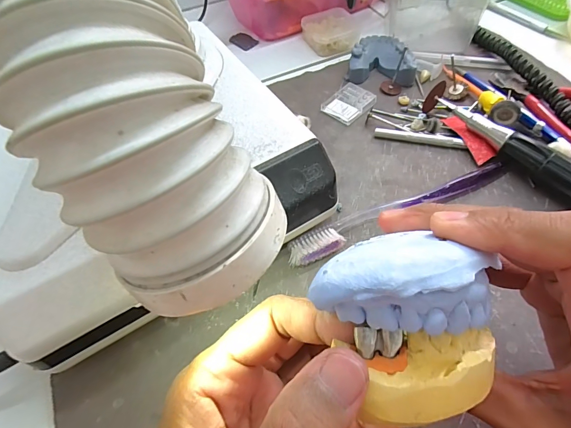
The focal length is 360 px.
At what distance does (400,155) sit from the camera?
0.30 metres

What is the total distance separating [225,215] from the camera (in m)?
0.12

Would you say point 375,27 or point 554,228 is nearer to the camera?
point 554,228

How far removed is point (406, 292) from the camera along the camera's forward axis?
104 mm

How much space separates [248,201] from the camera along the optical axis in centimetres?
12.2

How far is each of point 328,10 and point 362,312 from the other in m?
0.40

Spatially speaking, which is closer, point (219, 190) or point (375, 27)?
point (219, 190)

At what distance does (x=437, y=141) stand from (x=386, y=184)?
6.4cm

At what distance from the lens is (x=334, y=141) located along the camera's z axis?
0.31 m

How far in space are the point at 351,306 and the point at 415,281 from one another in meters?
0.02

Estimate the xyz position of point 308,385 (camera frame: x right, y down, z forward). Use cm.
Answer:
(0.7, 4.9, 10.3)

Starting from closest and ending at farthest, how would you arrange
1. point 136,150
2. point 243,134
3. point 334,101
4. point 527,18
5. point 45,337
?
point 136,150
point 45,337
point 243,134
point 334,101
point 527,18

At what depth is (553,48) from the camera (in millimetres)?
371

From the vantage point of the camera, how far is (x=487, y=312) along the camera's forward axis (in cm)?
11.4

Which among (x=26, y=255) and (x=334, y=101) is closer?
(x=26, y=255)

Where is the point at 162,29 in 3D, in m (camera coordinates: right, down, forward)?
(-0.034, -0.052, 0.105)

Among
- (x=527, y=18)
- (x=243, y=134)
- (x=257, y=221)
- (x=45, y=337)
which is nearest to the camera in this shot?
(x=257, y=221)

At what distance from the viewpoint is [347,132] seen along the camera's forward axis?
1.052 feet

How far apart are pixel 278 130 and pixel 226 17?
0.990ft

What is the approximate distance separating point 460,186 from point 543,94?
145mm

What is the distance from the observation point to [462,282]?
0.343 ft

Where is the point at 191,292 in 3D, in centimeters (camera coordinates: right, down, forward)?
(-2.9, 2.5, 11.6)

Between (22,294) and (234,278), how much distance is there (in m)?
0.13
